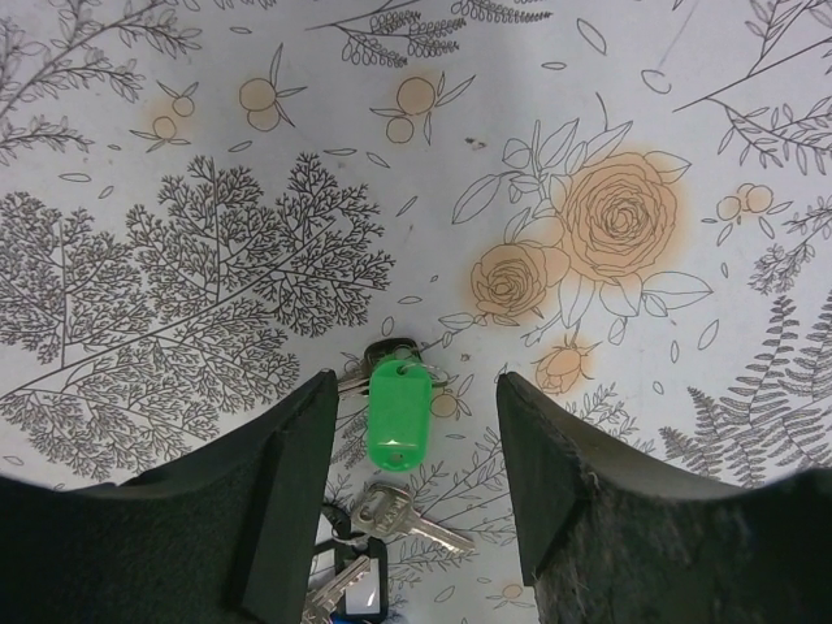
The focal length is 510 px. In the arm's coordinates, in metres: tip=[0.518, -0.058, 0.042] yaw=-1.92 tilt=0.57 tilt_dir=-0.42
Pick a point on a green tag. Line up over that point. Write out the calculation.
Green tag: at (399, 384)
Where the gripper would land: (415, 343)
Error right in the picture ≈ -0.006 m
Error up in the picture ≈ -0.013 m
Picture right, in the arm's axes = (cos(yaw), sin(yaw)) = (cos(-1.92), sin(-1.92)) = (-0.342, -0.940)
Picture up, in the arm's axes = (-sin(yaw), cos(yaw)) = (0.940, -0.342)
Move = error right * picture right + error up * picture up = -0.006 * (-0.342, -0.940) + (-0.013) * (0.940, -0.342) = (-0.010, 0.010) m
Target = tip + move = (0.518, -0.058) + (-0.010, 0.010) = (0.508, -0.048) m
Distance to move = sqrt((-0.010)^2 + 0.010^2) = 0.014 m
Already lined up (within 0.02 m)? 0.014 < 0.02, so yes
